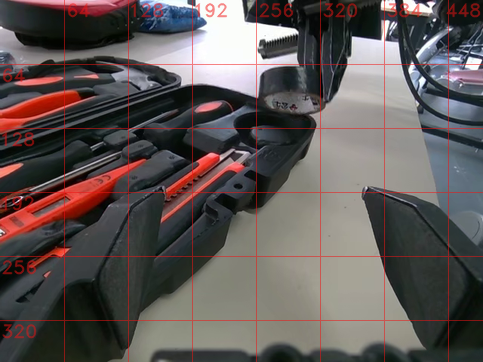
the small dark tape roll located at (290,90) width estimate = 4.1 centimetres
